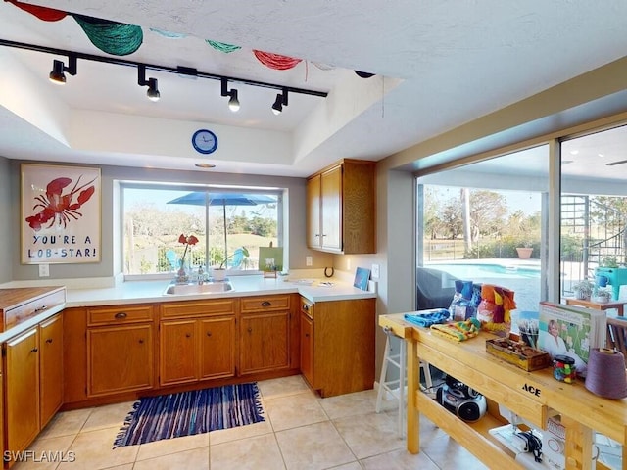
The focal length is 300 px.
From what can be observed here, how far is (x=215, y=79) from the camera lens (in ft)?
6.41

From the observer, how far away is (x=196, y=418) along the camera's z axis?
7.63 ft

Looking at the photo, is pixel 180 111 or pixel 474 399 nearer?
pixel 474 399

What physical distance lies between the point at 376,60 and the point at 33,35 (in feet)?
5.76

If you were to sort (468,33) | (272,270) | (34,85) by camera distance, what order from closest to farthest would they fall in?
(468,33), (34,85), (272,270)

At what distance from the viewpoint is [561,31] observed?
1.02 meters

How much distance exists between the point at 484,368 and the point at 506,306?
46 centimetres

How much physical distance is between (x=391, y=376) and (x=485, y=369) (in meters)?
1.48

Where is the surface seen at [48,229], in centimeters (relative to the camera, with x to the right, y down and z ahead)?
(-243, -5, 277)

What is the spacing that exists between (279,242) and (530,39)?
3027 millimetres

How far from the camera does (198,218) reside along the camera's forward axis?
3449 mm

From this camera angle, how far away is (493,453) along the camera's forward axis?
1.44 metres

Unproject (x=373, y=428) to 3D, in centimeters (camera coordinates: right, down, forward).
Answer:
(45, 143, 223)

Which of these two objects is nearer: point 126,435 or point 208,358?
point 126,435

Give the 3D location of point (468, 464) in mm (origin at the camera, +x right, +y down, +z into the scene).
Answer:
(964, 1426, 1871)

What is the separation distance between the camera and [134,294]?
2.64 m

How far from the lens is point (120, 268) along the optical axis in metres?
3.17

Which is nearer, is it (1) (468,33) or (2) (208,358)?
(1) (468,33)

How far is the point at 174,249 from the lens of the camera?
3357 mm

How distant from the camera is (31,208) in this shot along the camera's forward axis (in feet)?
8.91

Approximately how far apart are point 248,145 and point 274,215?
3.60 ft

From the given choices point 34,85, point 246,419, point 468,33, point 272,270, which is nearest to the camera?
point 468,33

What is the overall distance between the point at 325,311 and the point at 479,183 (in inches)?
62.3
